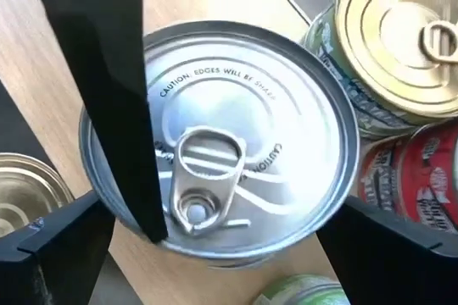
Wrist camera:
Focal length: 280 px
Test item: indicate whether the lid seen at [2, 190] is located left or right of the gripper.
In the photo, the lid seen at [2, 190] is found to the left of the gripper.

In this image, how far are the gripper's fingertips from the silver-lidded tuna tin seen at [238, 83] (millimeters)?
Right now, the silver-lidded tuna tin seen at [238, 83] is 46 mm from the gripper tips.

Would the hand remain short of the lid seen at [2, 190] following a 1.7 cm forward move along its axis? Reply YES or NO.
YES

